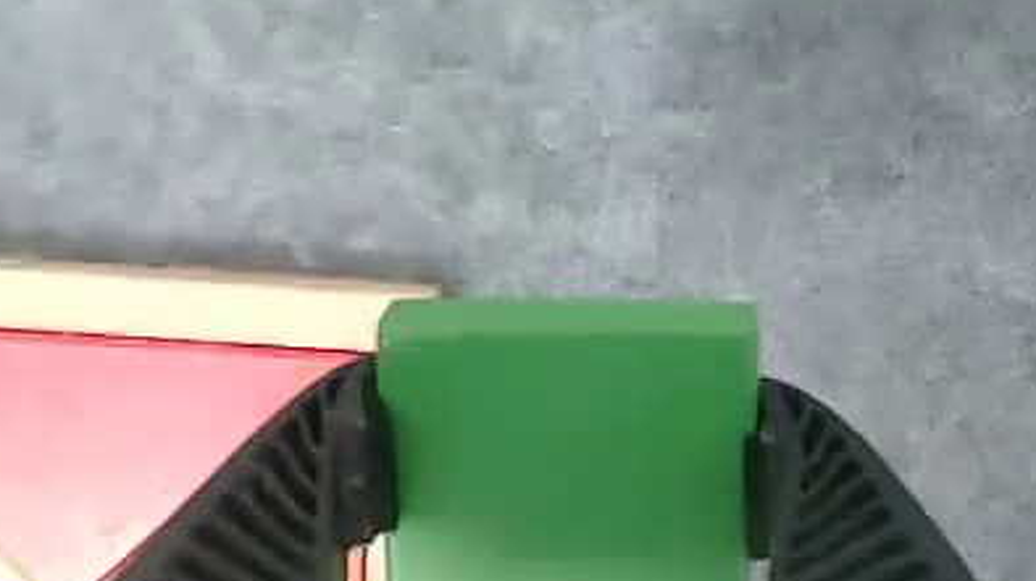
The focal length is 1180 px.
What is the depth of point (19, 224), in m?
0.198
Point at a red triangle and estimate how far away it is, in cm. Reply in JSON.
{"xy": [67, 442], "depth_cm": 19.7}
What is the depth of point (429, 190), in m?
0.198
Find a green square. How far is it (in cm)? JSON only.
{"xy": [569, 429], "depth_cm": 12.5}
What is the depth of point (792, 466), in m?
0.114
